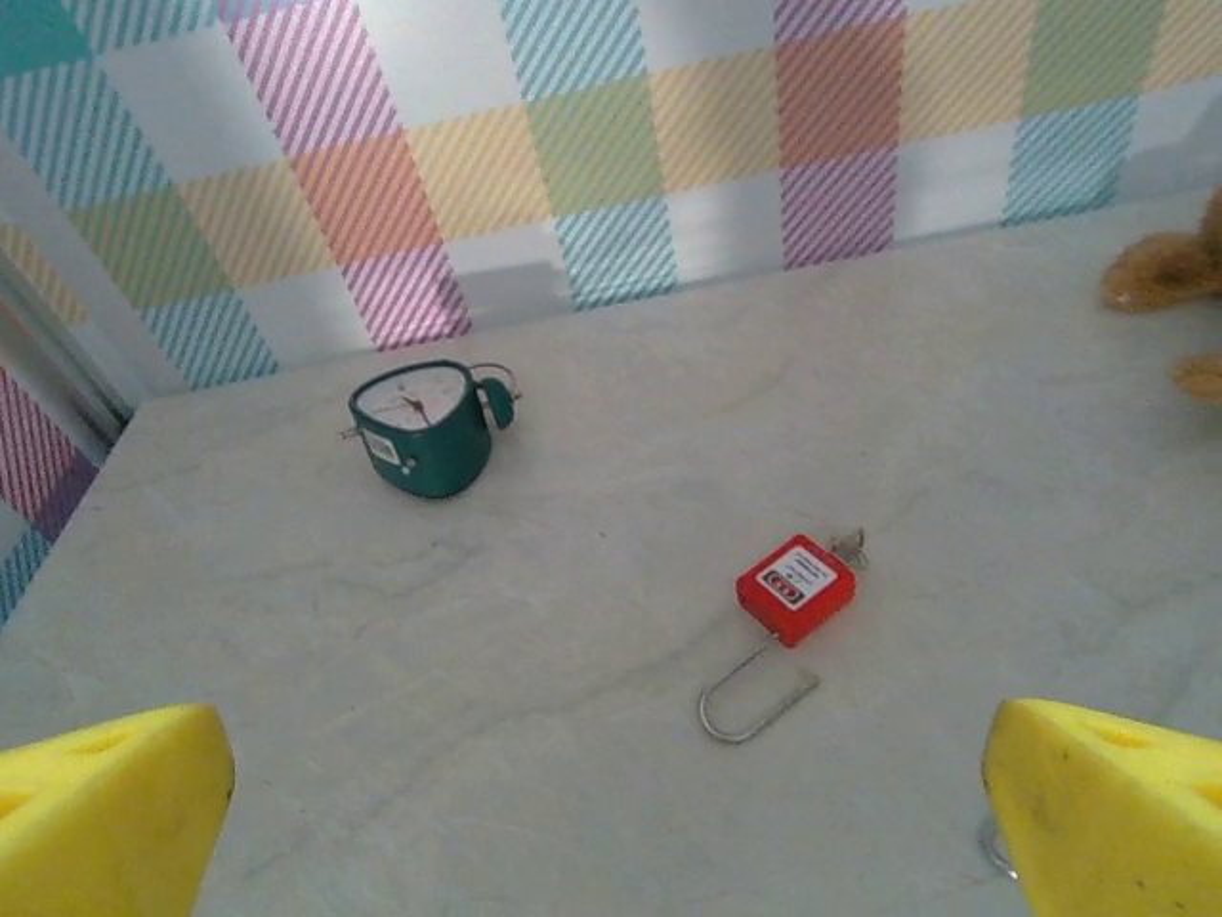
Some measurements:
Suppose the wrist-camera picture is spun 180 degrees. Of the teddy bear or the teal alarm clock, which ends up closer to the image's bottom?
the teddy bear
Sorting the teddy bear and the teal alarm clock by pixel x in descending order, which comes first, the teal alarm clock or the teddy bear?
the teddy bear
If this photo were mirrored by mistake, on which side of the teddy bear would the teal alarm clock appear, right or left?
right
In a NumPy image array indexed as img[row, col] with row 0 at the top, is the row index of the teal alarm clock larger than that of the teddy bear?
yes
